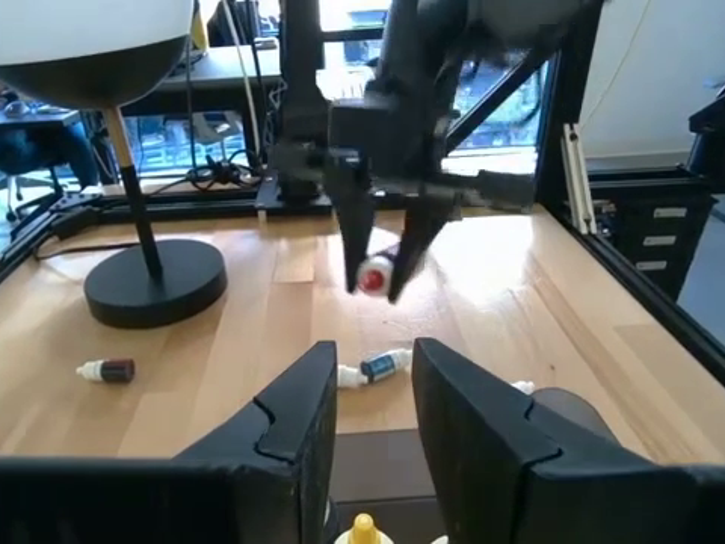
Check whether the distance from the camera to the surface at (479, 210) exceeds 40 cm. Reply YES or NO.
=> YES.
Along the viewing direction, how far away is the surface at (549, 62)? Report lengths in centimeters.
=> That's 67 cm.
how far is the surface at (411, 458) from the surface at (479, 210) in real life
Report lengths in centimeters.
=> Estimated: 47 cm.
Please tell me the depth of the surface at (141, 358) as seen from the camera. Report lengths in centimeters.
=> I'd estimate 45 cm.
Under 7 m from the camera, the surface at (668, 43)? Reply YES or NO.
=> YES.
